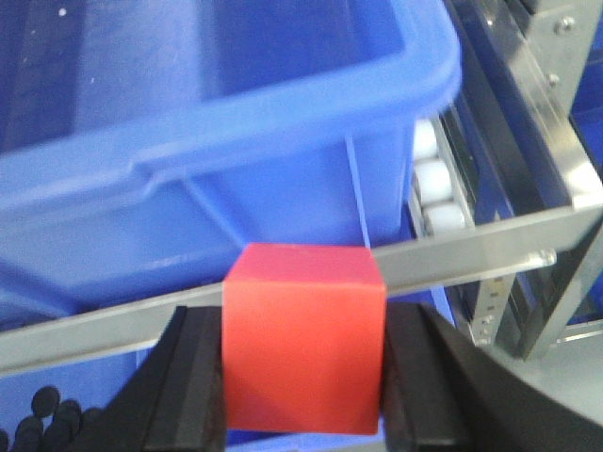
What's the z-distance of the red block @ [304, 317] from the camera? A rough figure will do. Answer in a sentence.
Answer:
The camera is separated from the red block @ [304, 317] by 0.10m.
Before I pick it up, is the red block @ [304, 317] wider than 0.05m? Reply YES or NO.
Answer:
NO.
